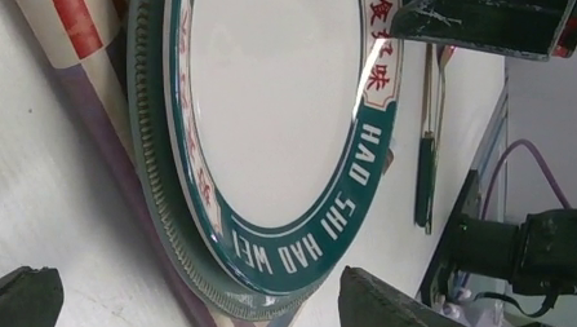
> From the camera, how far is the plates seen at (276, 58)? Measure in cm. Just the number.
24.9
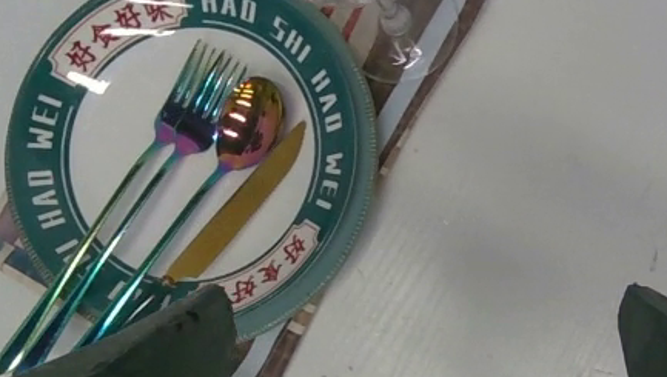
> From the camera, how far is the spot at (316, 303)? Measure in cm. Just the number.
39.2
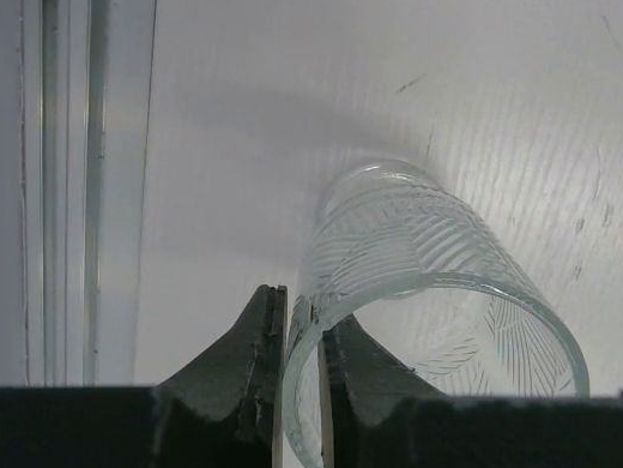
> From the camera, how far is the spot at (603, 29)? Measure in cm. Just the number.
19.1
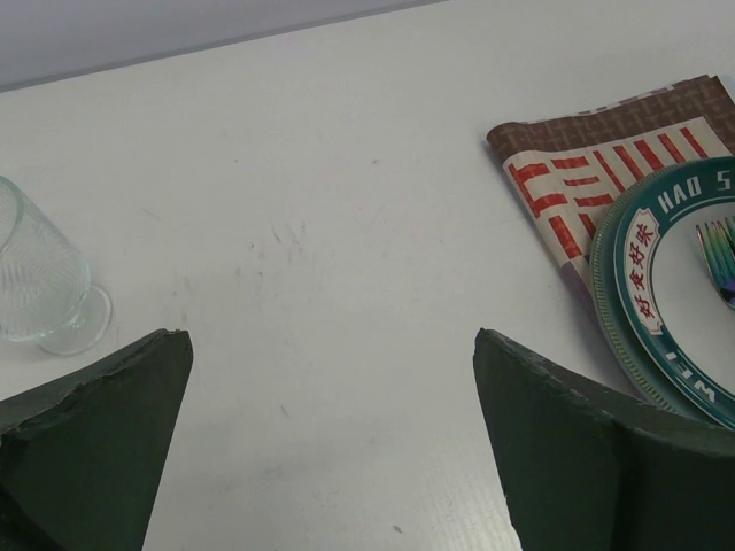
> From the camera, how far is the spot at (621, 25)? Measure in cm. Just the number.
45.8
